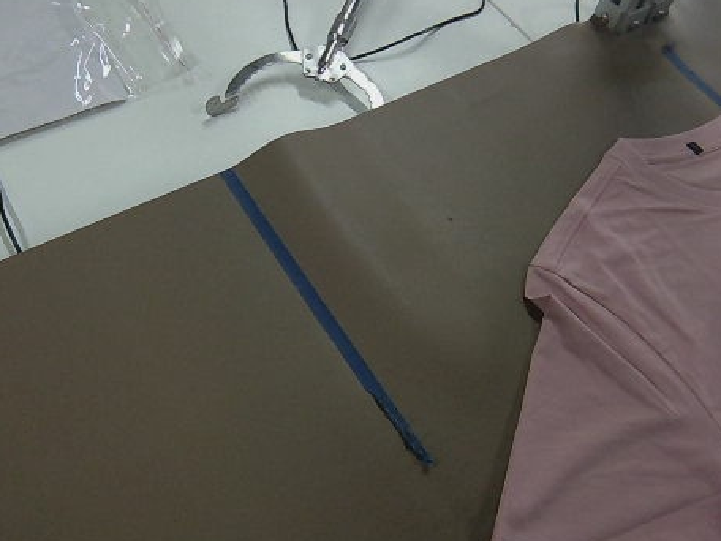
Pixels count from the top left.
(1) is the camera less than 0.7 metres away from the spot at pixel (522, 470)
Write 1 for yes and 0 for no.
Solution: 1
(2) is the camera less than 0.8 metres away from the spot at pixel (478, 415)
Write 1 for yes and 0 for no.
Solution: 1
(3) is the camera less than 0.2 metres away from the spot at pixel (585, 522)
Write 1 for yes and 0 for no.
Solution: 0
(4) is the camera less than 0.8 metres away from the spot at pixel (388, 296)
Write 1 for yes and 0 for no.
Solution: 1
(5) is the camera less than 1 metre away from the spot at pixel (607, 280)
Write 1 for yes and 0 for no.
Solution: 1
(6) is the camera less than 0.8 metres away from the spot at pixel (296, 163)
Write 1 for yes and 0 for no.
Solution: 1
